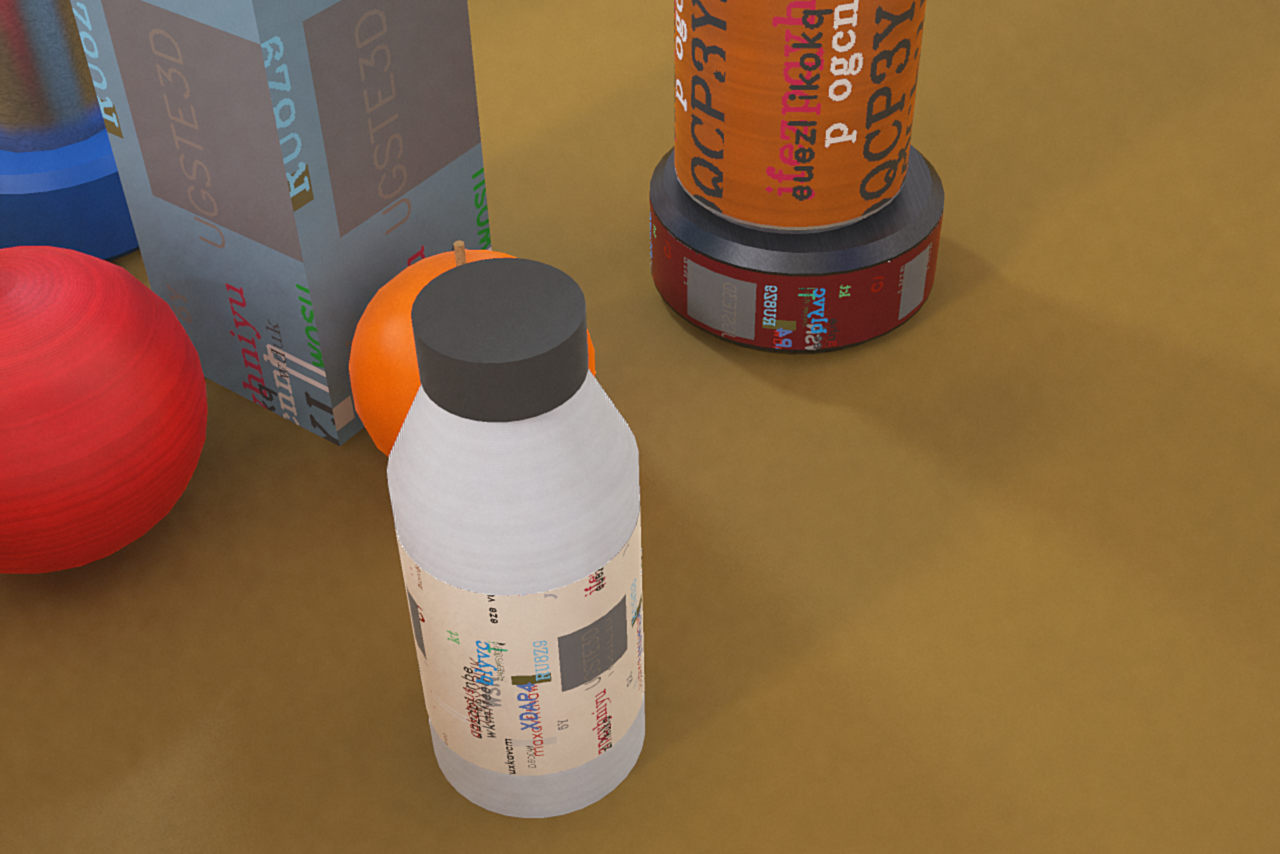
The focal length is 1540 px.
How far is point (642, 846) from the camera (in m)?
0.319
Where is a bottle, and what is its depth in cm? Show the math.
Position in the image: (520, 543)
Edge pixels: (398, 541), (640, 534)
Size in the image = √((640 - 398)² + (541 - 534)²) = 242 px
Real size ≈ 4.5 cm
Depth = focal length × real size / size in the image = 1540 × 4.5 / 242 = 28.6 cm
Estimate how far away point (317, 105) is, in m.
0.356
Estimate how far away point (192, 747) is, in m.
0.339
